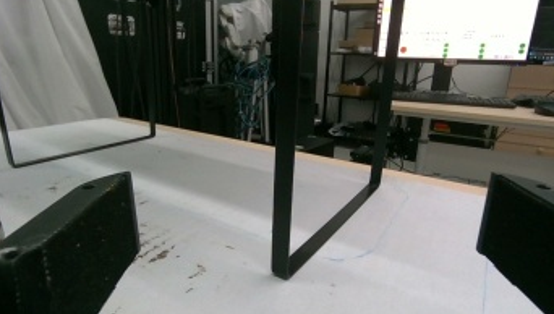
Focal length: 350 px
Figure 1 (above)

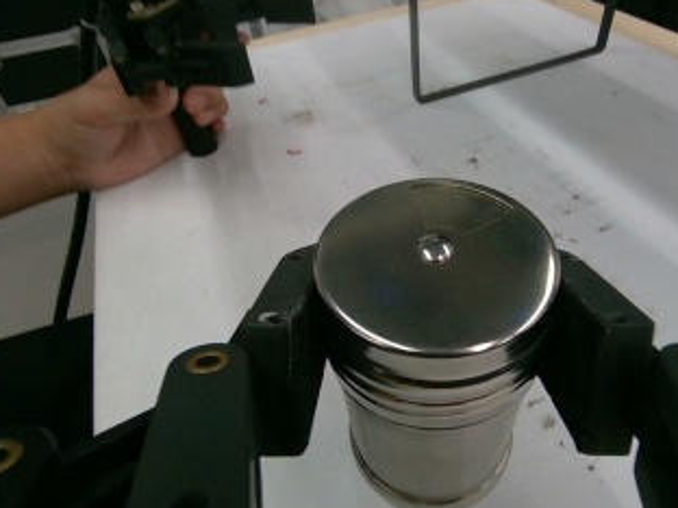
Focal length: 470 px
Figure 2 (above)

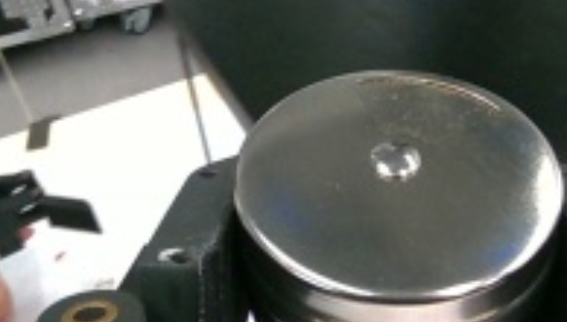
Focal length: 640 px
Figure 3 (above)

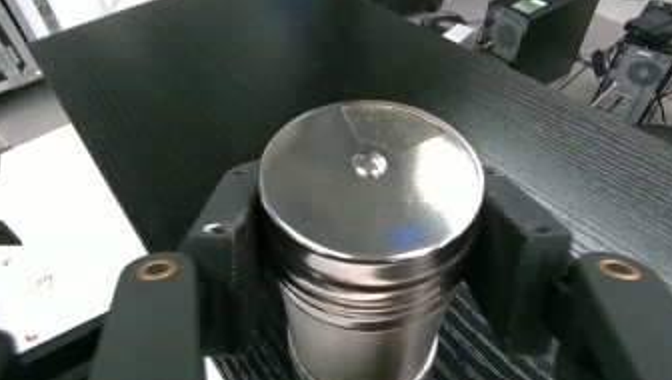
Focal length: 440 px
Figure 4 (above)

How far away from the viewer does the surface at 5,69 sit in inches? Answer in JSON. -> {"result_in": 61.3}
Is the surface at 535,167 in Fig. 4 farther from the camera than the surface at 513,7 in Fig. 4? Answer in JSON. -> {"result": false}
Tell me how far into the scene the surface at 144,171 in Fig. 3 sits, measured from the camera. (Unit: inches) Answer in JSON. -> {"result_in": 22.9}
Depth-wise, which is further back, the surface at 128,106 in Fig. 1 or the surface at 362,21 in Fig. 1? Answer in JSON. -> {"result": "surface at 362,21 in Fig. 1"}
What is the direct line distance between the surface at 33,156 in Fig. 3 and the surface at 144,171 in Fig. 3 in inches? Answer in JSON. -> {"result_in": 4.9}
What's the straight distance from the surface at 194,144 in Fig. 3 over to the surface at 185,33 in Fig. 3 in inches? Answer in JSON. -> {"result_in": 10.9}
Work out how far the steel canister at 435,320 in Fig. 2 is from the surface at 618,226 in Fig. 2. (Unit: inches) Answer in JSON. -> {"result_in": 10.1}
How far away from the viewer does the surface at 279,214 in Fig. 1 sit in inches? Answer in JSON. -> {"result_in": 8.1}
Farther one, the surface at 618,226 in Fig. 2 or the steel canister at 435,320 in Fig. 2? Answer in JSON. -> {"result": "surface at 618,226 in Fig. 2"}
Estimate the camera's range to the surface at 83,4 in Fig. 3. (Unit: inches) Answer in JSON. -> {"result_in": 76.6}
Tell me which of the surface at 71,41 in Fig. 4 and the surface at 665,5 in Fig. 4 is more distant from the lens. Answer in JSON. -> {"result": "surface at 665,5 in Fig. 4"}
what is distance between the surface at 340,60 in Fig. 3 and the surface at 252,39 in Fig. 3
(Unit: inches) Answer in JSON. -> {"result_in": 1.9}
